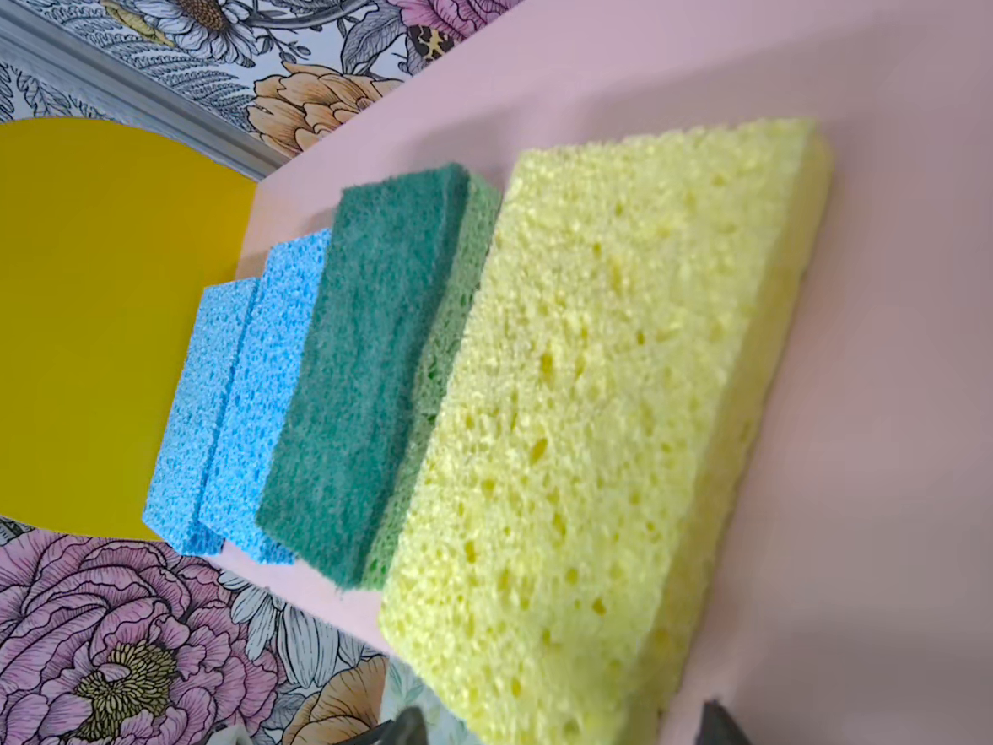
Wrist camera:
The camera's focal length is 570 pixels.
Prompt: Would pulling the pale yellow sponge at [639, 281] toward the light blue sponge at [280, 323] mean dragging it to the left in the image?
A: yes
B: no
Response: A

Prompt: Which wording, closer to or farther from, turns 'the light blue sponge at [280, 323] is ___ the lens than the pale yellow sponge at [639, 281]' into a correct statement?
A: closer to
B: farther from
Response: B

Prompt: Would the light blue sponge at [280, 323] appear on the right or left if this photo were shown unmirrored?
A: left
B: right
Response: A

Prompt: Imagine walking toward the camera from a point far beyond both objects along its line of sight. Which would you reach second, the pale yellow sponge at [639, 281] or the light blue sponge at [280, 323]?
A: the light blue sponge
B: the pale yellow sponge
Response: B

